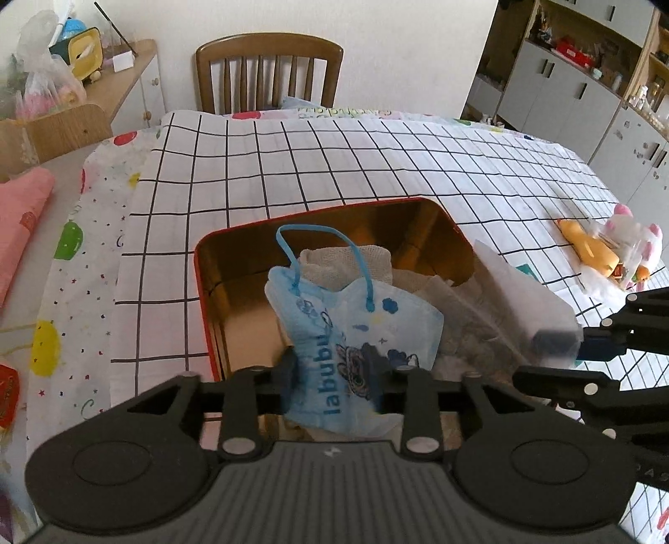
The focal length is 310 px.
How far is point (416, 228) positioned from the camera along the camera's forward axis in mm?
252

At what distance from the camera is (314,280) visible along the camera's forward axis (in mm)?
178

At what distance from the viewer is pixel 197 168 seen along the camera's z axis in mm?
311

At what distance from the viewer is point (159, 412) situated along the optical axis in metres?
0.073

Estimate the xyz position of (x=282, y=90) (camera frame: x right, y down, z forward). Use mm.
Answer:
(-164, -629, 899)

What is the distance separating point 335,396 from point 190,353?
121mm

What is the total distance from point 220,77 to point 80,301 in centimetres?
92.8

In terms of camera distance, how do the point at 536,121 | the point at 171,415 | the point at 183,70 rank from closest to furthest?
the point at 171,415 → the point at 183,70 → the point at 536,121

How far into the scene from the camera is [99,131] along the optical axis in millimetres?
348

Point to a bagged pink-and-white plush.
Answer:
(631,247)

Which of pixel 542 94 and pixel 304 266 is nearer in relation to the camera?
pixel 304 266

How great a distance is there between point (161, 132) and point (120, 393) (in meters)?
0.296

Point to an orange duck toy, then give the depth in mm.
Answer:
(586, 247), 298 mm

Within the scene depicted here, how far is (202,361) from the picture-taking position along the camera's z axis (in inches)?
7.82

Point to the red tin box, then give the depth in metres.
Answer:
[201, 285], 0.164 metres

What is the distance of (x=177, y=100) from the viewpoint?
0.853 m

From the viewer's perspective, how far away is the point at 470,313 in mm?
180

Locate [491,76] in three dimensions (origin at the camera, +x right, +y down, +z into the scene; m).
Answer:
(1.505, -1.909, 2.205)

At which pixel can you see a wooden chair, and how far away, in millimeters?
(270, 44), 743 millimeters

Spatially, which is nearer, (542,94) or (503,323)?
(503,323)

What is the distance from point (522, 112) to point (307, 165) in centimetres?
263.0
